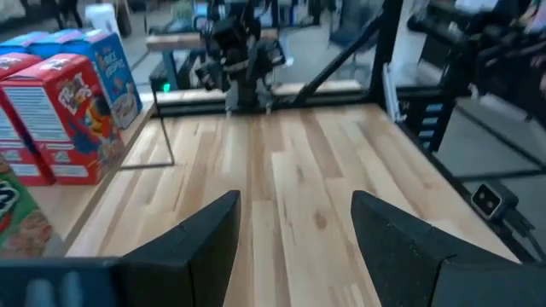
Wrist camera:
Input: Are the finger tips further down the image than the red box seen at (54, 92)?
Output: yes
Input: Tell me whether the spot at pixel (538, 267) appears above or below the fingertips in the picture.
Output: below
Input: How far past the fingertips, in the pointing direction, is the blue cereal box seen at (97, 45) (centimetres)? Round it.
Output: 28 cm
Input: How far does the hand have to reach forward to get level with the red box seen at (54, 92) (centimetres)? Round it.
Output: 15 cm
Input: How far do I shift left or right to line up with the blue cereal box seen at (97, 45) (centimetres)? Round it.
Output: 24 cm to the left
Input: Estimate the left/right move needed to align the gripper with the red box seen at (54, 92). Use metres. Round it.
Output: 0.21 m to the left
